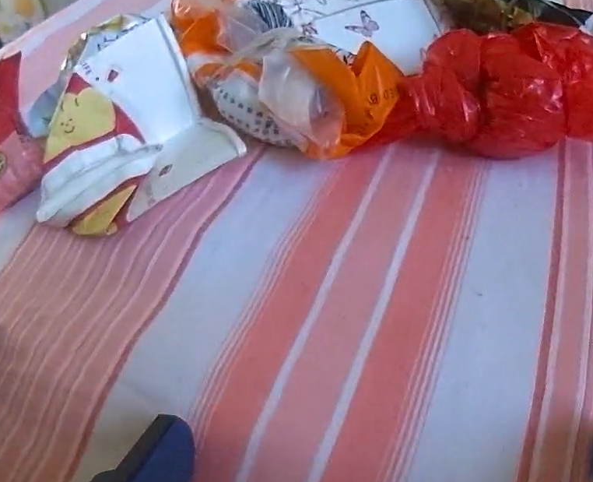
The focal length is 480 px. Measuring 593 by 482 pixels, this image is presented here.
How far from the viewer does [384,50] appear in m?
0.189

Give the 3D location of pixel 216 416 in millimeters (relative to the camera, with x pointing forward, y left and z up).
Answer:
(116, 22, -44)

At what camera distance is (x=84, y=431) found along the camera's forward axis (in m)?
0.119

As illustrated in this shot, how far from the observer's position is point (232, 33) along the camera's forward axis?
17.1 cm

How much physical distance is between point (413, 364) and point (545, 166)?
8.6 centimetres

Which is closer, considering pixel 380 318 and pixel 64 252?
pixel 380 318

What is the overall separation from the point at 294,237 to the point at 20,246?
0.387 ft

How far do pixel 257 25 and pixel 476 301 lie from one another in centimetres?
12.8

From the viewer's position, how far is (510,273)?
0.125m

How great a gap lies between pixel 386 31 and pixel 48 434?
19.6 cm

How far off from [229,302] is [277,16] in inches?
4.32

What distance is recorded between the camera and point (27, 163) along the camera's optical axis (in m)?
0.187

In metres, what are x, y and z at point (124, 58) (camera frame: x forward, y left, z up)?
(0.171, 0.070, 0.072)

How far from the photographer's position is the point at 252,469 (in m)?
0.106

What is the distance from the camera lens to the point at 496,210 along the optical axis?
0.140m

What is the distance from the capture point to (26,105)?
25.8 centimetres

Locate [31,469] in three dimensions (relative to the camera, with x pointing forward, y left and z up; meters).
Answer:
(0.113, 0.081, -0.062)

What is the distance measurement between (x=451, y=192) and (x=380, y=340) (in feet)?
0.192

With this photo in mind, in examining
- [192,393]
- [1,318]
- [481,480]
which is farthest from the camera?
[1,318]

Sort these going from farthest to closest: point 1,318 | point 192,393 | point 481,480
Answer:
point 1,318 > point 192,393 > point 481,480

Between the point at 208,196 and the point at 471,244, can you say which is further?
the point at 208,196

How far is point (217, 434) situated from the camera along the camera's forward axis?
113mm

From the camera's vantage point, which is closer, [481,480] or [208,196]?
[481,480]
